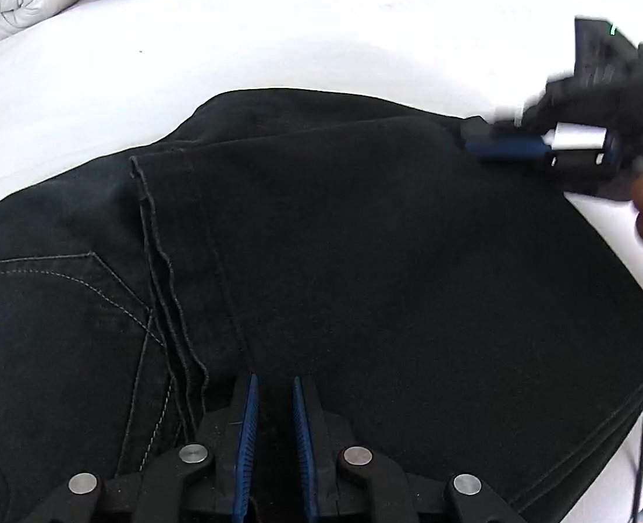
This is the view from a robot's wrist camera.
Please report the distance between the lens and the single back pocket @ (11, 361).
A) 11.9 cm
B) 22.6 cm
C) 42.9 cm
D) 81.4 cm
A)
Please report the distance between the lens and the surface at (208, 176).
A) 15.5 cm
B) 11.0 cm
A)
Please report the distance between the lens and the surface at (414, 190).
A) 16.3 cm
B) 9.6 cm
A)
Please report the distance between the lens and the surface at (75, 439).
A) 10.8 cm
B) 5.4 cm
A)
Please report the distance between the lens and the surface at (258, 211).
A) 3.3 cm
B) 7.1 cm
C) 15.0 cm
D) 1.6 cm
C)
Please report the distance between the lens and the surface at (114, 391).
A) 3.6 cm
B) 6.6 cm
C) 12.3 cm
C)
